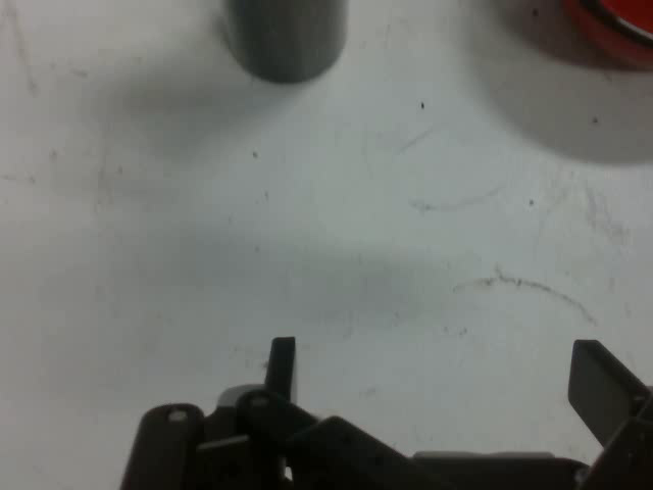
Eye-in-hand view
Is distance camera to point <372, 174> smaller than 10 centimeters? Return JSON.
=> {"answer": false}
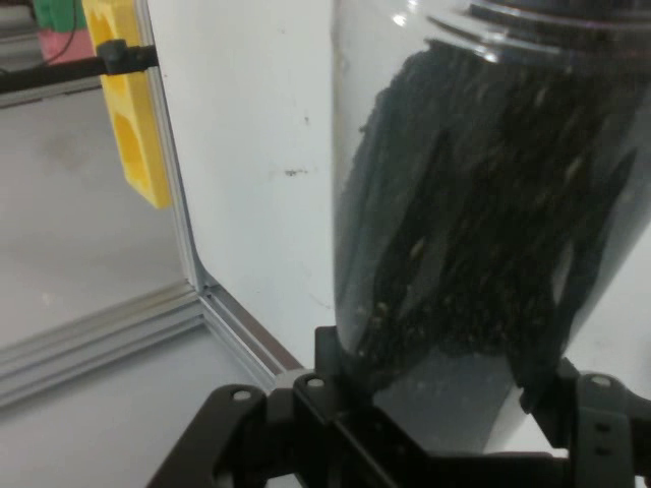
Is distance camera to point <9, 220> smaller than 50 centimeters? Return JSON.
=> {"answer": false}
